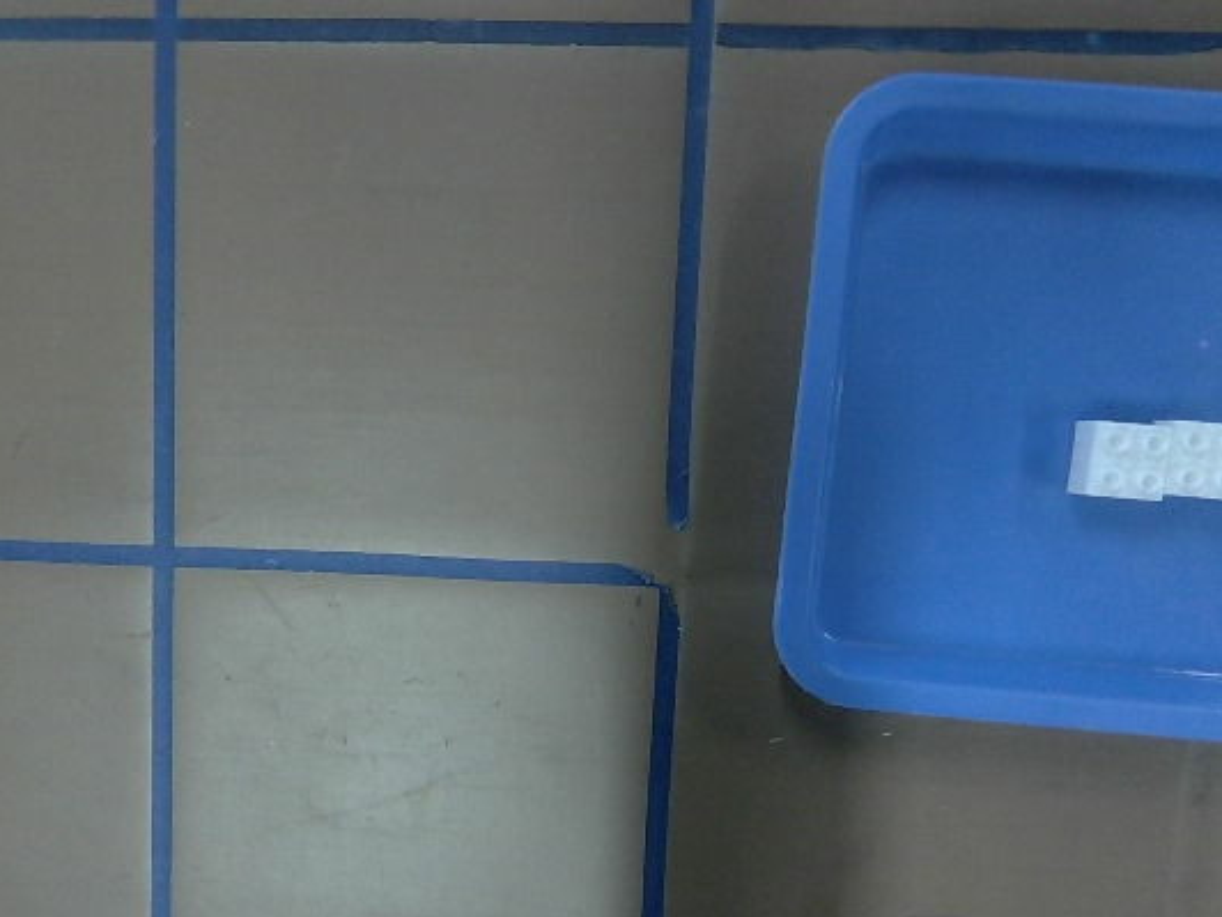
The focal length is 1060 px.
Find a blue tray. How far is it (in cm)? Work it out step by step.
Position in the image: (1023, 274)
Endpoints: (999, 718), (1040, 83)
Size in the image = √((1040 - 999)² + (718 - 83)²) = 636 px
True size ≈ 26.4 cm
Distance from the camera = focal length × true size / size in the image = 1060 × 26.4 / 636 = 44.0 cm
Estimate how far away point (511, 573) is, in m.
0.500
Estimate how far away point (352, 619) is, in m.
0.508
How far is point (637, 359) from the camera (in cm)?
48.6
